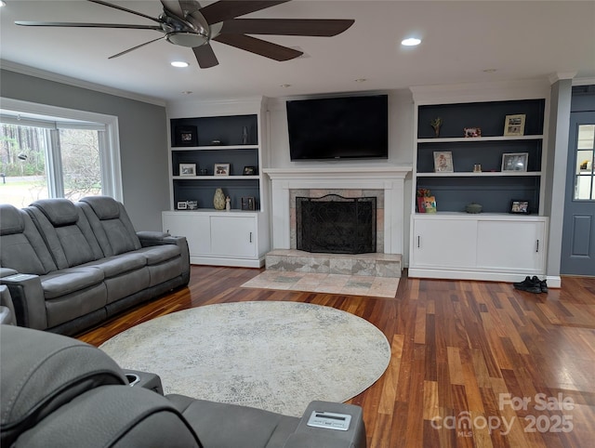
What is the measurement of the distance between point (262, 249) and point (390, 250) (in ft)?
6.01

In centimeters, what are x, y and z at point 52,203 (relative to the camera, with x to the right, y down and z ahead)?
(-247, -21, 415)

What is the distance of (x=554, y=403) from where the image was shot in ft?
7.84

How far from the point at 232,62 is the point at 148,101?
8.08ft

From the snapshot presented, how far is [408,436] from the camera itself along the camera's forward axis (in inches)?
83.4

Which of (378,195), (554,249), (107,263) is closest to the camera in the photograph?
(107,263)

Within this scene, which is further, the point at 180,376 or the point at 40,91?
the point at 40,91

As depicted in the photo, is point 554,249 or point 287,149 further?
point 287,149

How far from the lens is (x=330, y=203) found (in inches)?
229

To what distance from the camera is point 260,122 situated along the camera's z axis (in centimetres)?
594

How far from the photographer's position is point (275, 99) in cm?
603

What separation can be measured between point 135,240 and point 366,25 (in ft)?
11.4

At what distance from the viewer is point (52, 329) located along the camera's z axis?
324cm

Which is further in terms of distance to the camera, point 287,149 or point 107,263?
point 287,149

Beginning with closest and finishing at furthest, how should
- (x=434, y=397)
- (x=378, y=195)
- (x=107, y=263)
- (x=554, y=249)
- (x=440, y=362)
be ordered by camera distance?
(x=434, y=397), (x=440, y=362), (x=107, y=263), (x=554, y=249), (x=378, y=195)

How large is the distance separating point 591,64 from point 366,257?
10.4 feet

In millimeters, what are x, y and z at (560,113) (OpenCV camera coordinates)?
(2859, -1199, 4480)

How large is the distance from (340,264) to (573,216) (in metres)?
2.95

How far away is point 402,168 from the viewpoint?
5.38m

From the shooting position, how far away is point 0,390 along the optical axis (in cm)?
53

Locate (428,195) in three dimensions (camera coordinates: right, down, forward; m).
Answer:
(1.75, -0.38, 5.53)

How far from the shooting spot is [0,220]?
357cm

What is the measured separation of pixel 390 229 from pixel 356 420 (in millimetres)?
4657
